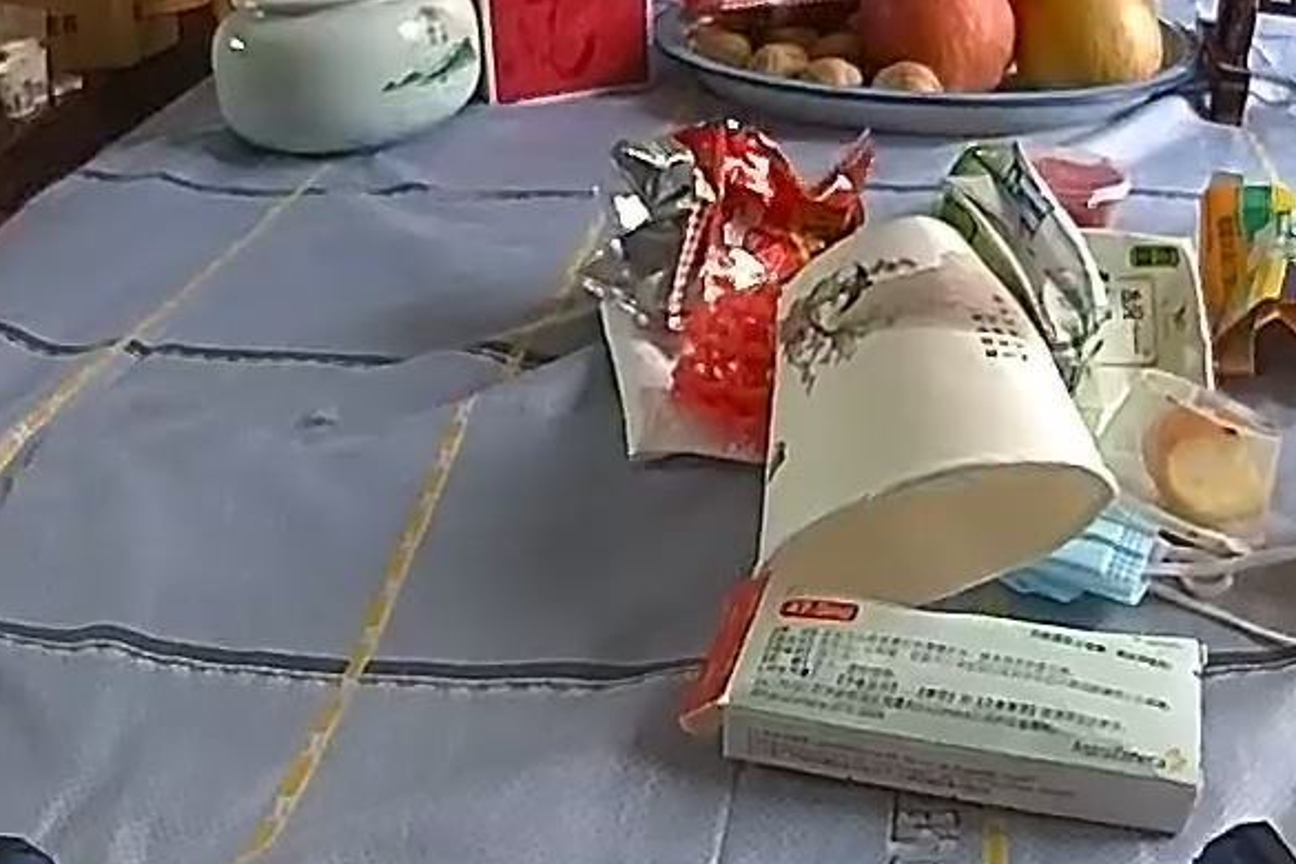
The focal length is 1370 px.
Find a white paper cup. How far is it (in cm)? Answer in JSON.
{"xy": [929, 428], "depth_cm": 29.8}
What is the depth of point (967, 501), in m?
0.297
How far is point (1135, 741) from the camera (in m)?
0.262
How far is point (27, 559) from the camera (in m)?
0.367
